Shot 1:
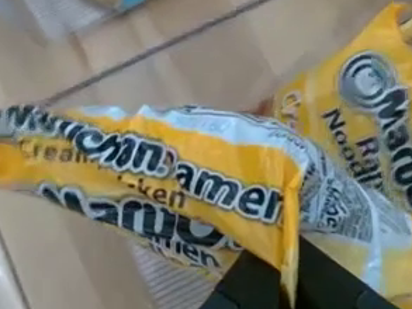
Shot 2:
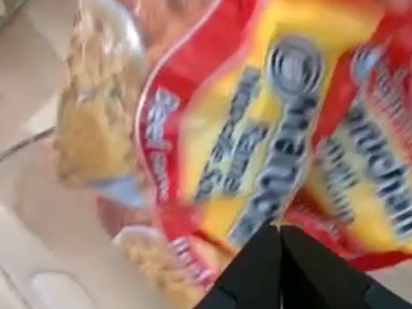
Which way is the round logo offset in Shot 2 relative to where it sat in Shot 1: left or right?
Left.
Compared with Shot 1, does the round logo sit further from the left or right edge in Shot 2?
Right.
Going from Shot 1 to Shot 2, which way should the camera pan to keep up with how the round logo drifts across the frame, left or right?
Left.
